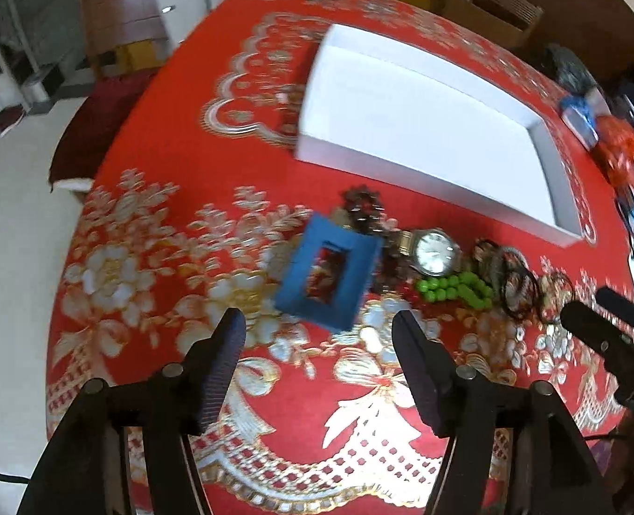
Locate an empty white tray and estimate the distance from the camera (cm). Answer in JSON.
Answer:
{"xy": [554, 175], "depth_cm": 27.9}

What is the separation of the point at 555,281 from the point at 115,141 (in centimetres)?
47.4

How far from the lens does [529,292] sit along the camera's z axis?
0.23m

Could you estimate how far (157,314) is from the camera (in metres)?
0.17

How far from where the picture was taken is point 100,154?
1.697ft

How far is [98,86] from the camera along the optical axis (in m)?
0.58

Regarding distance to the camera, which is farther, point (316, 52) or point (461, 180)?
point (316, 52)

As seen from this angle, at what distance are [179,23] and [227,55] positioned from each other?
0.58 meters

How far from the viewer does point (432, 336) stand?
0.20 meters

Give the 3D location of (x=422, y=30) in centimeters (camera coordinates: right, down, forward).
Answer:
(19.2, -41.0, 37.2)

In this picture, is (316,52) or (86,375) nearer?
(86,375)

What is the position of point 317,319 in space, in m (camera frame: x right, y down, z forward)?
(0.000, 0.036, 0.161)

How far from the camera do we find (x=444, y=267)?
0.20 metres

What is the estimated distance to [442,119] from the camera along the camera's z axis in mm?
273

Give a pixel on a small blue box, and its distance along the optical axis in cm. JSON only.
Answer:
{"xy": [328, 276], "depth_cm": 19.6}

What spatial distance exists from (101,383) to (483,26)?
3.931 feet

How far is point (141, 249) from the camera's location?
176mm

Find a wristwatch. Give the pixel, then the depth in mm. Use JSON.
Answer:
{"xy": [436, 252], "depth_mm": 201}

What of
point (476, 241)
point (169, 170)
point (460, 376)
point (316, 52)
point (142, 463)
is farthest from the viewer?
point (316, 52)

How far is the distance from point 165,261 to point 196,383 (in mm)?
130
